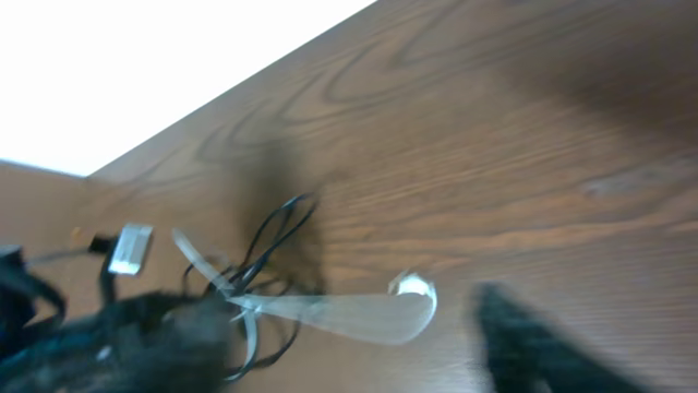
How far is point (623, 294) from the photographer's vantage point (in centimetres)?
26.3

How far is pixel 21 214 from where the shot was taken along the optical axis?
80.4cm

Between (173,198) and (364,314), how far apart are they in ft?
1.48

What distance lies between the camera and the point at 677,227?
0.832 ft

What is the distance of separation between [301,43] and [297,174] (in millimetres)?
203

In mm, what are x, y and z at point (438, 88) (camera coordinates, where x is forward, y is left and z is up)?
(386, -102, 116)

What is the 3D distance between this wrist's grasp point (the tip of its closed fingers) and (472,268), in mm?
264

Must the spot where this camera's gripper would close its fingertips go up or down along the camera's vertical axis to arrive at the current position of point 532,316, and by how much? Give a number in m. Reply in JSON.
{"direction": "down", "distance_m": 0.066}

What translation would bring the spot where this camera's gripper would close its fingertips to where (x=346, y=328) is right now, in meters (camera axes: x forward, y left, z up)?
(0.297, -0.001, -0.113)

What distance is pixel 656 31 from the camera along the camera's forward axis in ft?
0.93

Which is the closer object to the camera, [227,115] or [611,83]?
[611,83]

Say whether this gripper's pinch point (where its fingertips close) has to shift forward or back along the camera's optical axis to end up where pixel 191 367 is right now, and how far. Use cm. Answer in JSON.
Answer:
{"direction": "back", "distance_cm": 2.2}

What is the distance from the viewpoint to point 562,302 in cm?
28.4

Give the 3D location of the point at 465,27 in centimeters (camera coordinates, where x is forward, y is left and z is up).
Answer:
(38.3, -13.0, 18.2)

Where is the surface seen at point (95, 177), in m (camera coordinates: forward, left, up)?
(0.883, 0.630, 0.044)

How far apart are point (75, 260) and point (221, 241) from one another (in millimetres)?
557

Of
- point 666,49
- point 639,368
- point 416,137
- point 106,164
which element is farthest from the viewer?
point 106,164

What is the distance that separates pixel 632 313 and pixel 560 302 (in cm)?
4.6

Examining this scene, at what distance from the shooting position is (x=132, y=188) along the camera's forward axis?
755mm

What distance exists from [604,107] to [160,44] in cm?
54.8

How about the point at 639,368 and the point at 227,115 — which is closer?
the point at 639,368

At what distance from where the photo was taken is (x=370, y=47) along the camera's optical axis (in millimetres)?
454

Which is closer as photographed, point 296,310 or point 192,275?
point 296,310

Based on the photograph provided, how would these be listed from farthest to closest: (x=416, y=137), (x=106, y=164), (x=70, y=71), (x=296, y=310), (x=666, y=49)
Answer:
(x=106, y=164) > (x=70, y=71) > (x=296, y=310) > (x=416, y=137) > (x=666, y=49)

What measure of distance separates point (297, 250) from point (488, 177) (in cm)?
24.7

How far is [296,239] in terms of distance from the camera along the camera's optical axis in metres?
0.46

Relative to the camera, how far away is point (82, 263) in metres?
0.82
